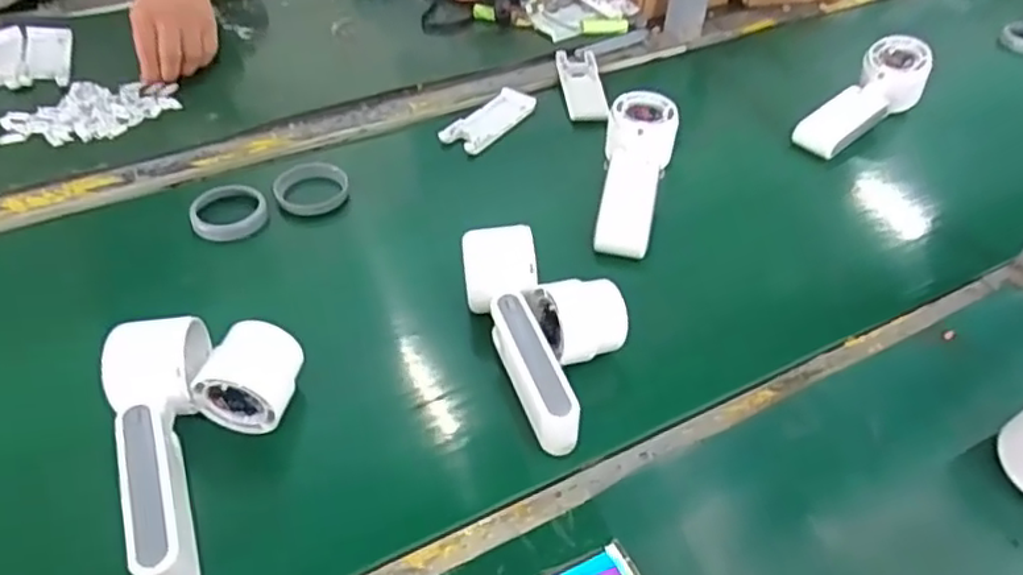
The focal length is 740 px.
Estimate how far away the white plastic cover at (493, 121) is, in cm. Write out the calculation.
Opposite edges: (444, 144), (520, 91)
Real size ≈ 8.7 cm
Size in the image = √((520 − 444)² + (144 − 91)²) = 93 px
Distance from the camera = focal length × real size / size in the image = 740 × 8.7 / 93 = 69.2 cm
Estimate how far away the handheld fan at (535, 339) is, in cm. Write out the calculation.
Opposite edges: (465, 232), (575, 447)
Real size ≈ 16.0 cm
Size in the image = √((575 − 465)² + (447 − 232)²) = 242 px
Distance from the camera = focal length × real size / size in the image = 740 × 16.0 / 242 = 48.9 cm
